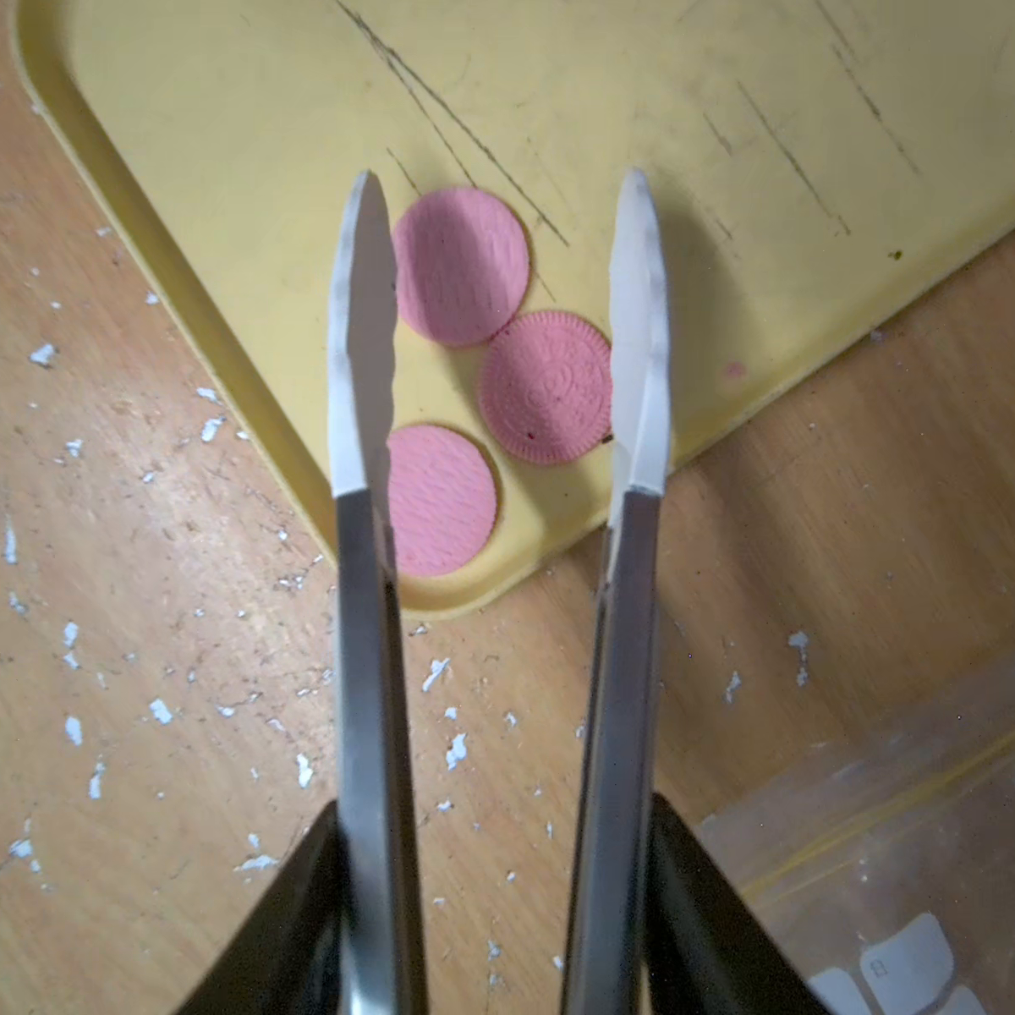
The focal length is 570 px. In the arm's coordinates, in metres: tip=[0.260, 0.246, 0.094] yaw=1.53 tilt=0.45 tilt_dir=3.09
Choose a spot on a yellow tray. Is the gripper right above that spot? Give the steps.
Yellow tray: pixel (846, 139)
Where the gripper would land: (483, 671)
Offset right in the image ≈ 0.108 m
Offset up in the image ≈ 0.152 m
Image right, in the arm's axes = (cos(yaw), sin(yaw)) = (cos(1.53), sin(1.53)) = (0.041, 0.999)
Image up, in the arm's axes = (-sin(yaw), cos(yaw)) = (-0.999, 0.041)
Move = offset right × image right + offset up × image up = 0.108 × (0.041, 0.999) + 0.152 × (-0.999, 0.041) = (-0.147, 0.114) m
New position = tip + move = (0.260, 0.246) + (-0.147, 0.114) = (0.113, 0.360) m
Length of the move = √((-0.147)² + 0.114²) = 0.186 m
Lined up (within 0.02 m)? 0.186 ≥ 0.02, so no
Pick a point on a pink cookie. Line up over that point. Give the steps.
Pink cookie: pixel (457, 238)
Where the gripper would land: (483, 671)
Offset right in the image ≈ -0.008 m
Offset up in the image ≈ 0.124 m
Image right, in the arm's axes = (cos(yaw), sin(yaw)) = (cos(1.53), sin(1.53)) = (0.041, 0.999)
Image up, in the arm's axes = (-sin(yaw), cos(yaw)) = (-0.999, 0.041)
Move = offset right × image right + offset up × image up = -0.008 × (0.041, 0.999) + 0.124 × (-0.999, 0.041) = (-0.124, -0.003) m
New position = tip + move = (0.260, 0.246) + (-0.124, -0.003) = (0.136, 0.243) m
Length of the move = √((-0.124)² + (-0.003)²) = 0.124 m
Lined up already (within 0.02 m)? 0.124 ≥ 0.02, so no
